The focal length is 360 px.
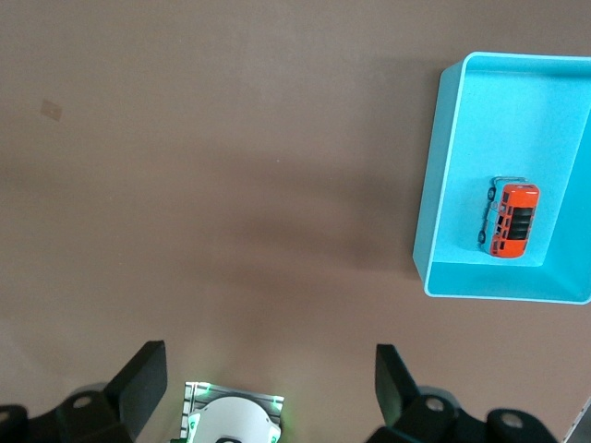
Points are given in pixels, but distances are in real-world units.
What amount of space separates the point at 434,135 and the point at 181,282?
1.579ft

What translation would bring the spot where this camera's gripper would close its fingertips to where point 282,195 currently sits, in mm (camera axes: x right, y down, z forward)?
(-14, -104, 412)

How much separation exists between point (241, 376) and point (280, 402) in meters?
0.098

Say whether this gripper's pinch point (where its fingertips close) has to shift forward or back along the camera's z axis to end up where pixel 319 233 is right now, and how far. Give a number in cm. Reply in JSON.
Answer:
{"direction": "forward", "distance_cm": 43.0}

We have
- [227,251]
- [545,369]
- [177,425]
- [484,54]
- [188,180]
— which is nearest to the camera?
[484,54]

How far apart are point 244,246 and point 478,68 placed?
0.445 m

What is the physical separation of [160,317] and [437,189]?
0.523m

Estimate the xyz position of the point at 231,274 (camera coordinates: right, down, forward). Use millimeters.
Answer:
(-116, 90, 624)

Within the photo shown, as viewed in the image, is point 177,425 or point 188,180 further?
point 177,425

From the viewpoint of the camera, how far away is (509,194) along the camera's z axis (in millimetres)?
509

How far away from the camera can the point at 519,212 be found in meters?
0.510

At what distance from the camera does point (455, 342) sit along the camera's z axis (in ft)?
2.140

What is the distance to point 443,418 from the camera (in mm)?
99

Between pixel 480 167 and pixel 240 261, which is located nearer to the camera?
pixel 480 167

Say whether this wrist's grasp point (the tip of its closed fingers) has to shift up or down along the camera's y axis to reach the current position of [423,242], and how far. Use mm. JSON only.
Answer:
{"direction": "up", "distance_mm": 32}

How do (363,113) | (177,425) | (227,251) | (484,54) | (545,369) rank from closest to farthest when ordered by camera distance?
(484,54) → (363,113) → (227,251) → (545,369) → (177,425)

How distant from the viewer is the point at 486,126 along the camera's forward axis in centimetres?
53.2

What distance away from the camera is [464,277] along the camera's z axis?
21.89 inches

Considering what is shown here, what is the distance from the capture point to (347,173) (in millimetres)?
561

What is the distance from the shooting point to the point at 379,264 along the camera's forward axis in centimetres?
60.8

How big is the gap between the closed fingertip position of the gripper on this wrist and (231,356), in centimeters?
56.3

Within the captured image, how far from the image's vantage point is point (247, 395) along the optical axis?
71.0 cm

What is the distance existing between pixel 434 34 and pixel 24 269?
77.8 cm

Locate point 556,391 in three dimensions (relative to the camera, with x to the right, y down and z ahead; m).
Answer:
(0.496, 0.324, 0.679)

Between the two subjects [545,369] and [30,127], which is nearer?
[30,127]

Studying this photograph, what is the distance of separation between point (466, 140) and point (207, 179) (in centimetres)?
40.6

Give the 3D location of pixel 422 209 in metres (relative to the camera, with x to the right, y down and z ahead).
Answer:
(0.192, -0.022, 0.550)
